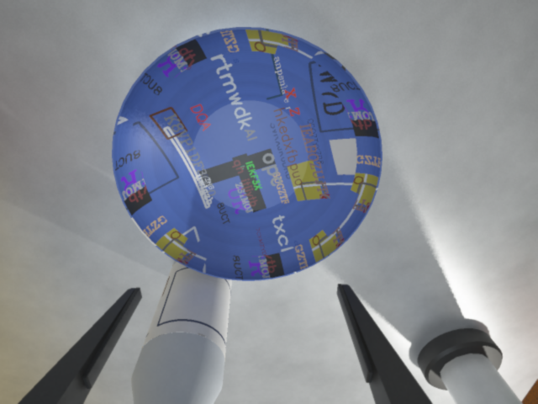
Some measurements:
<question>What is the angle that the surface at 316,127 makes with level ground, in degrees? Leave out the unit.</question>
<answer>33</answer>
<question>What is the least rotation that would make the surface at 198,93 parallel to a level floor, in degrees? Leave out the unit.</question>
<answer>34</answer>
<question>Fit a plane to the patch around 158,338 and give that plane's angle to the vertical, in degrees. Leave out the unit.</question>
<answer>0</answer>
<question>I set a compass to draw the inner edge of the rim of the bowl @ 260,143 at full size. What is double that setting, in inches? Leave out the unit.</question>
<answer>6.7</answer>
